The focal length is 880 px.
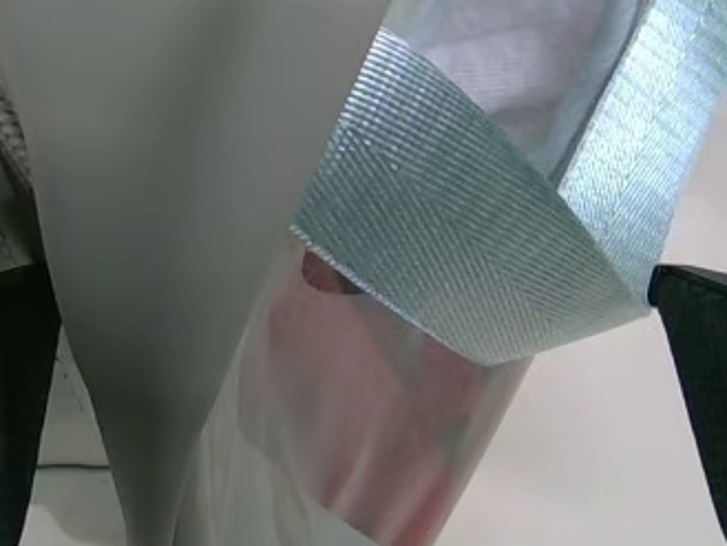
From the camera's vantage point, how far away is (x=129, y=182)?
6.9 centimetres

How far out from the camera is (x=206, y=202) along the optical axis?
6.8 centimetres

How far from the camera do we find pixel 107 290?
70 mm

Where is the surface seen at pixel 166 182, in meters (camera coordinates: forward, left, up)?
(0.068, 0.016, 0.007)

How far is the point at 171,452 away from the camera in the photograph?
0.075 m

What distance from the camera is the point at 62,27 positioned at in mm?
72

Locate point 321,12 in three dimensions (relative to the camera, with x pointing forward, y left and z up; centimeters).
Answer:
(6.9, 0.3, 2.1)

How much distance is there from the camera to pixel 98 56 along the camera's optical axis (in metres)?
0.070

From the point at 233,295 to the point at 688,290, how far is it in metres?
0.056

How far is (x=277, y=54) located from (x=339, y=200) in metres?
0.021

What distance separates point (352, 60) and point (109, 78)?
20 millimetres

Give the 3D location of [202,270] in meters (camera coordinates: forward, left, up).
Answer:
(0.069, 0.013, 0.000)

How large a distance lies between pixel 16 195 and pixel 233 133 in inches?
1.10

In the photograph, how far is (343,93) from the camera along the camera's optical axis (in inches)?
2.83

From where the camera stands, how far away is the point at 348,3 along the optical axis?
0.070 meters

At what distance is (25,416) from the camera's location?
85mm
